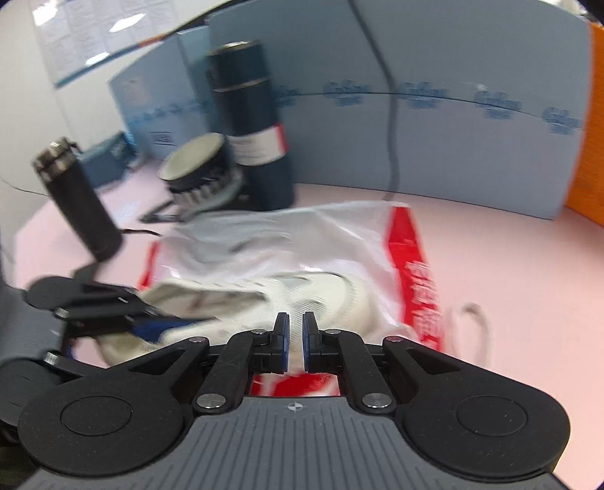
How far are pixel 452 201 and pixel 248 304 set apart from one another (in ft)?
0.97

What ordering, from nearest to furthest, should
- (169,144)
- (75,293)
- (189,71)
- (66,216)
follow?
(75,293), (66,216), (189,71), (169,144)

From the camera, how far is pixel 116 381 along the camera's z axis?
56 millimetres

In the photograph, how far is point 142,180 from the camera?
0.60m

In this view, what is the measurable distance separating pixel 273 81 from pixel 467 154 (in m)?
0.26

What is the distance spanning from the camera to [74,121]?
1437 millimetres

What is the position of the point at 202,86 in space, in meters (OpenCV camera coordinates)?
(-0.149, -0.277, 0.395)

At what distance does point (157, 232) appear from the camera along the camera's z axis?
16.33 inches

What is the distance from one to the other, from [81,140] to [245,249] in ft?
6.98

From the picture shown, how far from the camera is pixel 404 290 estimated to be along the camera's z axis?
0.769ft

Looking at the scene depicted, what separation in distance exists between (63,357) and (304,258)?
9.43 inches

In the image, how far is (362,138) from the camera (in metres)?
0.33

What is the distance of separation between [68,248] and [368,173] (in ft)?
1.95

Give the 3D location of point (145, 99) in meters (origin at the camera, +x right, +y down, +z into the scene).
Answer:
(-0.343, -0.358, 0.523)

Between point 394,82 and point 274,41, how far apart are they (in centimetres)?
15.2

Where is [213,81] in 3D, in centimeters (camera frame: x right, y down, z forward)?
(-8.8, -19.0, 26.4)

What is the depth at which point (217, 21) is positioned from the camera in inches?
10.70

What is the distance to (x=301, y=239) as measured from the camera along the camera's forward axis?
298mm

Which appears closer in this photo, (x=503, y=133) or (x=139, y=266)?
(x=503, y=133)

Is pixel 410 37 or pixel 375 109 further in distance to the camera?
pixel 375 109

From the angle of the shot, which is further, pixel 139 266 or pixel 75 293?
pixel 139 266

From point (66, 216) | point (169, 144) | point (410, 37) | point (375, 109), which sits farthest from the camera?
point (169, 144)

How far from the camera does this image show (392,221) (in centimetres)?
27.9
